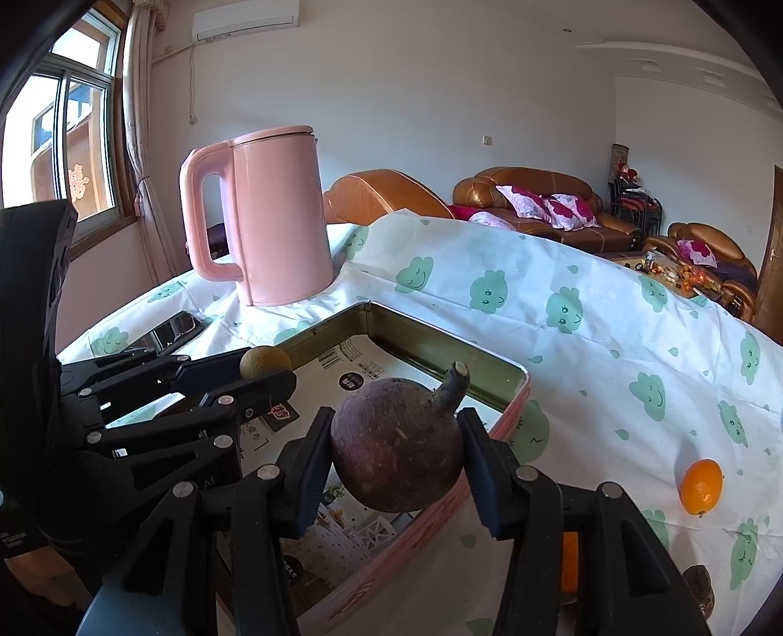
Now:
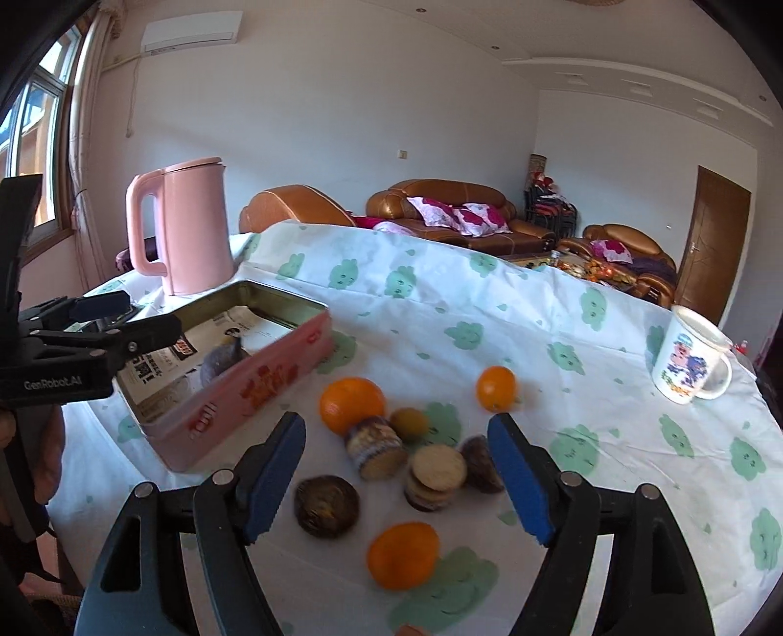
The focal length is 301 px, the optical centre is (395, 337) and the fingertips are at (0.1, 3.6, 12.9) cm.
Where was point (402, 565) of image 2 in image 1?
out of view
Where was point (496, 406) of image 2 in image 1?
[701, 511]
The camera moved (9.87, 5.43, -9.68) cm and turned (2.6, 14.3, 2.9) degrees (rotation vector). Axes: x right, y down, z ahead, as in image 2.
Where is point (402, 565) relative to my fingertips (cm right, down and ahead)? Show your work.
In image 1: out of view, so can't triangulate
Estimated depth: about 11.0 cm
Right of the camera: about 0.3 cm
Down from the camera: about 10.6 cm
Offset = (right, down, depth) - fingertips = (0.3, 10.6, 11.0) - (0.1, 3.6, 12.9) = (0.2, 7.0, -1.9) cm
Between the fingers? no
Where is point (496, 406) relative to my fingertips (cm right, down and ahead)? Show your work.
In image 1: (701, 511)
Lens distortion: too large to triangulate
Estimated depth: about 22.8 cm
Right of the camera: about 8.2 cm
Down from the camera: about 5.6 cm
Offset = (right, down, depth) - fingertips = (8.2, 5.6, 22.8) - (0.1, 3.6, 12.9) = (8.1, 2.0, 9.9) cm
Between the fingers? no
